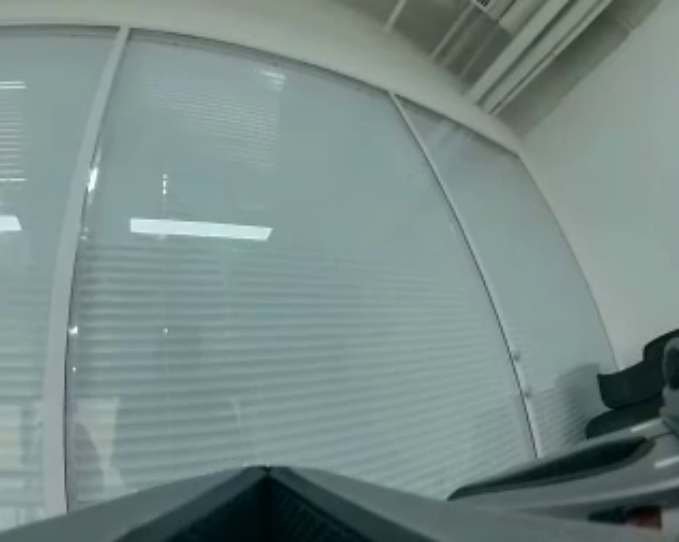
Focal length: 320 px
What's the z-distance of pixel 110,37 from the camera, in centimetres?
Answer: 73.8 centimetres
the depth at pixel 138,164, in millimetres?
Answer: 570 millimetres
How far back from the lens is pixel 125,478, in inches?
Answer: 12.5 inches
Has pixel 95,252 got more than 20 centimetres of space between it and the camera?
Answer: yes
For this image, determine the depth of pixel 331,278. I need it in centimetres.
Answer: 67.6 centimetres
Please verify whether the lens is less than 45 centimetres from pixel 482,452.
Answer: no
